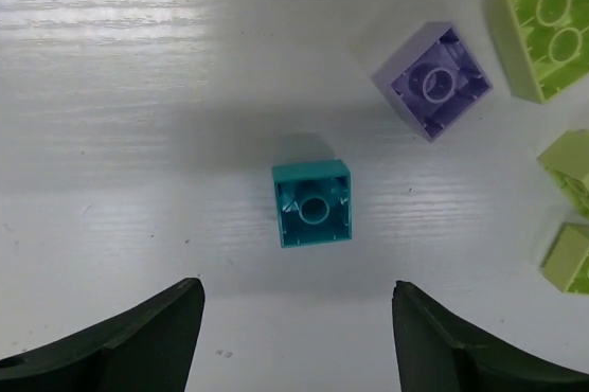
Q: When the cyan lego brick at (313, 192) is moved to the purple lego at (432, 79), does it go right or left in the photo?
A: right
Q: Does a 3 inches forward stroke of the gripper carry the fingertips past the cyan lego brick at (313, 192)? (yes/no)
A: Yes
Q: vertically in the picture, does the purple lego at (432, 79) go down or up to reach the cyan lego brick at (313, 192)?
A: down
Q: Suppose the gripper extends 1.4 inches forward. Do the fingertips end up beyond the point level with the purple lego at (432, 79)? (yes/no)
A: No
